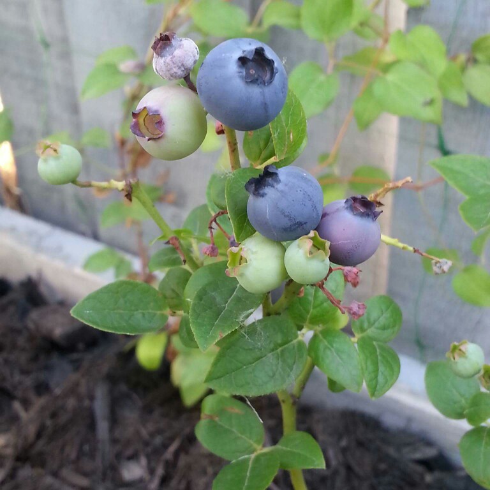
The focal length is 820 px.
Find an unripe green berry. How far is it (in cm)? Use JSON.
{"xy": [258, 264], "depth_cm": 14.5}
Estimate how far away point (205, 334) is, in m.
0.158
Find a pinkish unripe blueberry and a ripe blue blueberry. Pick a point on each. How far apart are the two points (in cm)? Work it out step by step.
Pinkish unripe blueberry: at (170, 122), depth: about 14.4 cm
Ripe blue blueberry: at (242, 83), depth: about 13.2 cm
Offset in the image plane: about 1.4 cm
Depth offset = 14.4 - 13.2 = 1.2 cm
Straight-line distance = sqrt(offset in the image plane^2 + depth offset^2) = sqrt(1.4^2 + 1.2^2) = 1.8 cm
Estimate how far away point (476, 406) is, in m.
0.203
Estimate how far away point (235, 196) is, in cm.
14.9
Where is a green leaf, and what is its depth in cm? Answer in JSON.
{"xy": [258, 358], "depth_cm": 17.4}
